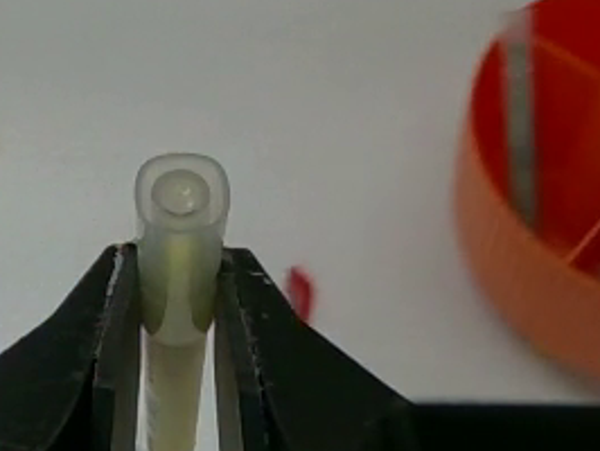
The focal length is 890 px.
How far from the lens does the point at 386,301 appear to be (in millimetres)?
400

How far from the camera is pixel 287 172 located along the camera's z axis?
0.431 m

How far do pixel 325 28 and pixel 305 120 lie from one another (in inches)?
2.34

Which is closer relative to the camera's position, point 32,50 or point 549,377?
point 549,377

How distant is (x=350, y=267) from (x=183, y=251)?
0.280m

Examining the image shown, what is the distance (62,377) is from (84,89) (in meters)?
0.389

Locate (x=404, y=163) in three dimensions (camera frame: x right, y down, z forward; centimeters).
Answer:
(4.9, -3.0, 43.2)

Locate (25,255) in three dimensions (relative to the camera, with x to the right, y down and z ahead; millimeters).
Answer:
(-130, 15, 413)

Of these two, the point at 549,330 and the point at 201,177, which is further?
the point at 549,330

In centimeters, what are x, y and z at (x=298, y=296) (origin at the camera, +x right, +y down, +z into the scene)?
(-0.1, 3.1, 39.8)

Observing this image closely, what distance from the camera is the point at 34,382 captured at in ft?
0.286

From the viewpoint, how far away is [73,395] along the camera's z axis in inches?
3.30

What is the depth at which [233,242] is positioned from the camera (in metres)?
0.415

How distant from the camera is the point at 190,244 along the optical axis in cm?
13.0

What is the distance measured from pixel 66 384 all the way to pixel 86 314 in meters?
0.022

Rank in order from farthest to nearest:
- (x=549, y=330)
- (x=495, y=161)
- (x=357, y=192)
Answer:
1. (x=357, y=192)
2. (x=495, y=161)
3. (x=549, y=330)

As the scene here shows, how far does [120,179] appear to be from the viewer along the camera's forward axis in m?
0.431

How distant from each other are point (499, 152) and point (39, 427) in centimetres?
31.8

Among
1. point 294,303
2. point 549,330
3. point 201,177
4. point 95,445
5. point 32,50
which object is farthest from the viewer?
point 32,50

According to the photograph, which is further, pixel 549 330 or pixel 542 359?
pixel 542 359

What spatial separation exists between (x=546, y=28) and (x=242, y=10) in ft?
0.588

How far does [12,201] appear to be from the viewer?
0.426 meters

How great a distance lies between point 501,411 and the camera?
0.118 feet
